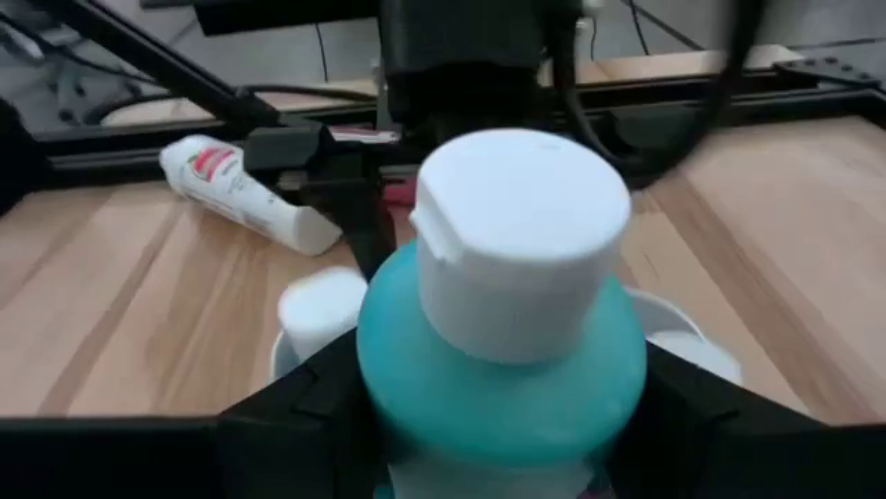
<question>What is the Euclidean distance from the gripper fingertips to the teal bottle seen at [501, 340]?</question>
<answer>Approximately 4.9 centimeters.</answer>
